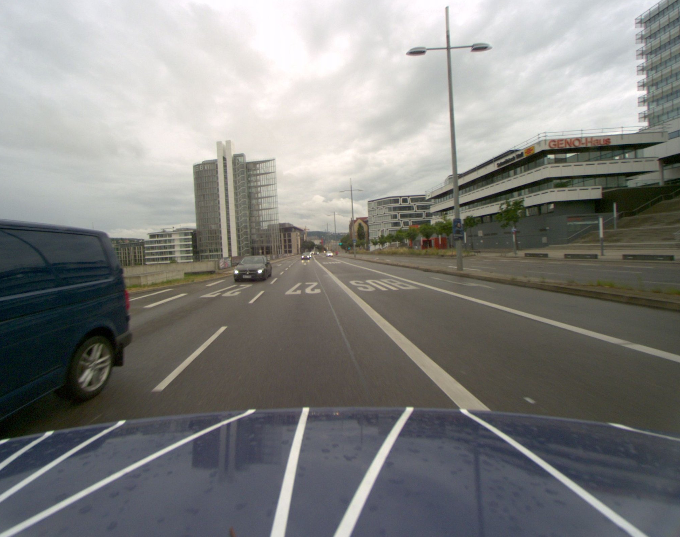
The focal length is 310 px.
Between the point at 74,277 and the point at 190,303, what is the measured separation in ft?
25.0

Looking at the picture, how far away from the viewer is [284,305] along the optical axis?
9674 mm

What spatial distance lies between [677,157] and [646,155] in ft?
13.6

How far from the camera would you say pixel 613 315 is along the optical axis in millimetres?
7674

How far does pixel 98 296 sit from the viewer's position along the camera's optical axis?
3357 mm

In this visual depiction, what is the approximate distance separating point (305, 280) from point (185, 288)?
6.23 metres

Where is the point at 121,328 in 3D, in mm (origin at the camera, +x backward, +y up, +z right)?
(-3777, -792, -2895)

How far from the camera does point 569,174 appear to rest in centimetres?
5233

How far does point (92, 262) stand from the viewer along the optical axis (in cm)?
338

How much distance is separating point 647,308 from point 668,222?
49.4 meters

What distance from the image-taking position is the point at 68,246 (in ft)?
9.99

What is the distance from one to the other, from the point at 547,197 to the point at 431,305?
56027mm

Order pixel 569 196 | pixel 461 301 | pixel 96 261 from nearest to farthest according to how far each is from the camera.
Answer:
1. pixel 96 261
2. pixel 461 301
3. pixel 569 196

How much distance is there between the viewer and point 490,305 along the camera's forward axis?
29.6ft

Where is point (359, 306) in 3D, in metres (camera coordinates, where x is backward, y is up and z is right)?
(-9.23, -1.11, 0.49)

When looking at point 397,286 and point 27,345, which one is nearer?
point 27,345

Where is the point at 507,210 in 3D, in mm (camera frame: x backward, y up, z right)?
(-56770, 10276, 28494)

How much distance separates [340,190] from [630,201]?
4418 cm

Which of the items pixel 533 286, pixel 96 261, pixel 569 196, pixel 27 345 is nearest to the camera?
pixel 27 345

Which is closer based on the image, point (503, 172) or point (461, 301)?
point (461, 301)

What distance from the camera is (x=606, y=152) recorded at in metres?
56.2

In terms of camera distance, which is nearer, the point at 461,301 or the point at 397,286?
the point at 461,301

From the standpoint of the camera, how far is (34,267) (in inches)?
102
